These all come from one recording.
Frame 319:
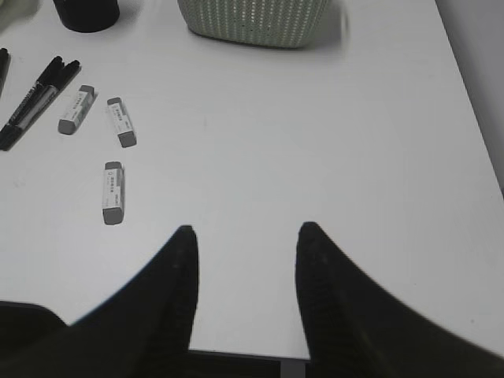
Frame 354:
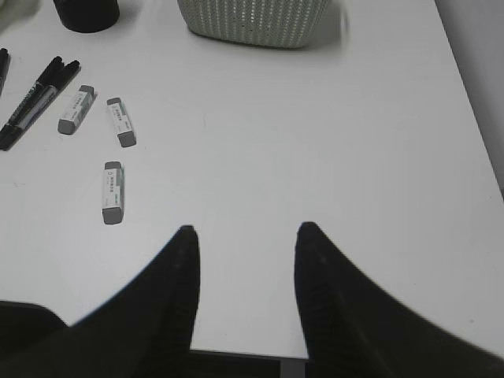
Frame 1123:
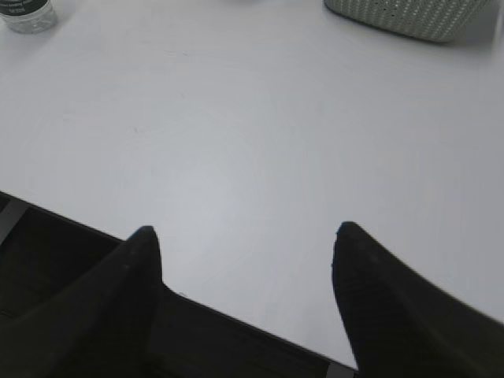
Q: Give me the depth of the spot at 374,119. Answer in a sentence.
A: The spot at 374,119 appears at a camera distance of 39.2 cm.
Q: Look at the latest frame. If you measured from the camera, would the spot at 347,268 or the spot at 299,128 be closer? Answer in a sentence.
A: Between the spot at 347,268 and the spot at 299,128, the one closer to the camera is the spot at 347,268.
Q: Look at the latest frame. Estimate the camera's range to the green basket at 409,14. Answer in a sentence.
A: Relative to the camera, the green basket at 409,14 sits at a depth of 41.8 cm.
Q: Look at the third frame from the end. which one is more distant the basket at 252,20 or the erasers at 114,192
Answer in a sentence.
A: Comparing the erasers at 114,192 and the basket at 252,20, the more distant object is the basket.
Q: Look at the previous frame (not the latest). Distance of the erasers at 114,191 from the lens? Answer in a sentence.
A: The erasers at 114,191 have a depth from the camera of 35.4 cm.
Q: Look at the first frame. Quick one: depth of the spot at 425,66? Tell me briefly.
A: The spot at 425,66 is at a depth of 49.0 cm.
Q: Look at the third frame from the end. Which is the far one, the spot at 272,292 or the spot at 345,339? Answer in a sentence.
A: Depth comparison of the spot at 272,292 and the spot at 345,339: the farther is the spot at 272,292.
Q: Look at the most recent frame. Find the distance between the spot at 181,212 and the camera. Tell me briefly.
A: The spot at 181,212 is at a depth of 34.1 cm.
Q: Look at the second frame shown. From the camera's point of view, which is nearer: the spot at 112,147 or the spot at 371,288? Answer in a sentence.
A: Depth-wise, of the spot at 112,147 and the spot at 371,288, the nearer is the spot at 371,288.
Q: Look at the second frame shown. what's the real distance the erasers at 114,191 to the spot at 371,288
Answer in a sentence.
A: The real-world distance between the erasers at 114,191 and the spot at 371,288 is approximately 31.1 cm.
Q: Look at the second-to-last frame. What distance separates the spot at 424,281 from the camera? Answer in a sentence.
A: The z-distance from the camera to the spot at 424,281 is 33.7 cm.
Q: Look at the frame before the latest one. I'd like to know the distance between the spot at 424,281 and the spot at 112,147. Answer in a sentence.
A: The distance of the spot at 424,281 from the spot at 112,147 is about 31.9 cm.
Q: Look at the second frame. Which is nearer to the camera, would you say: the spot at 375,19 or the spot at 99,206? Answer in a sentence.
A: Of the spot at 99,206 and the spot at 375,19, the one nearer the lens is the spot at 99,206.
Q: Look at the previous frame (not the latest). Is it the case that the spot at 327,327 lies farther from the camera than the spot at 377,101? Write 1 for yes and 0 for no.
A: 0
